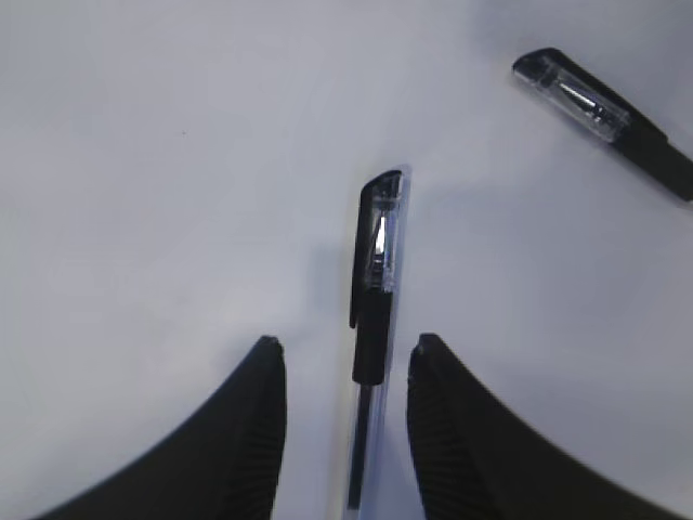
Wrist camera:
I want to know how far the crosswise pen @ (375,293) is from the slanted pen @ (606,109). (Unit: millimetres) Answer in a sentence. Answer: It's about 90 millimetres.
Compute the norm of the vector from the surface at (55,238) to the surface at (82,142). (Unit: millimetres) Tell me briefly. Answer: Roughly 34 millimetres in a straight line.
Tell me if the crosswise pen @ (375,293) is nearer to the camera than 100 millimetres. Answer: No
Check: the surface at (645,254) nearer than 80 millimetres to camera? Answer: No
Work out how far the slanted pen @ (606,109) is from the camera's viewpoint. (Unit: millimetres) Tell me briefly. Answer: Roughly 163 millimetres from the viewpoint.
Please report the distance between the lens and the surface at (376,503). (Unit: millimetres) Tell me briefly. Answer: Looks like 180 millimetres.
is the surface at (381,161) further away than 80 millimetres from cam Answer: Yes
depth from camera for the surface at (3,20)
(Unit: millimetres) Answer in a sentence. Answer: I'd say 180 millimetres.
